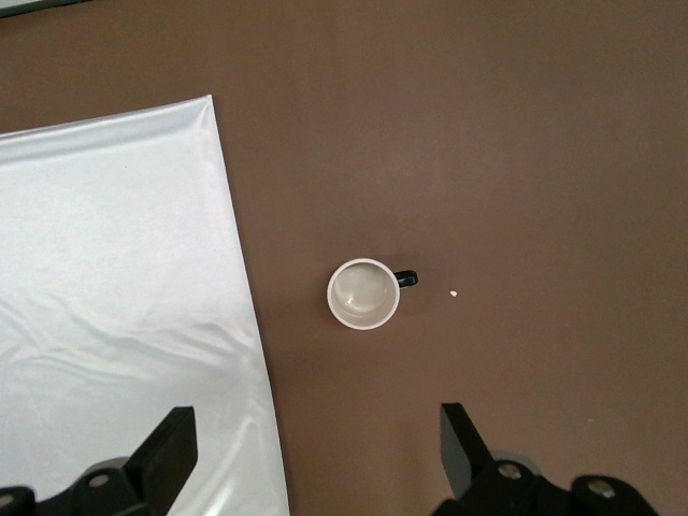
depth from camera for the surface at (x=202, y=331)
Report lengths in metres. 0.639 m
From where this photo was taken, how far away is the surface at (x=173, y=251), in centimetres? 63.0 cm
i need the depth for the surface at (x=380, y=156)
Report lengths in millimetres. 617 mm
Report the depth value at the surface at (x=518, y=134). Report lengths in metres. 0.612 m
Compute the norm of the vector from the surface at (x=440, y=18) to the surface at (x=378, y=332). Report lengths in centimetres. 47.2 cm
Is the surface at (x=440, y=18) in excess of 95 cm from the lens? no
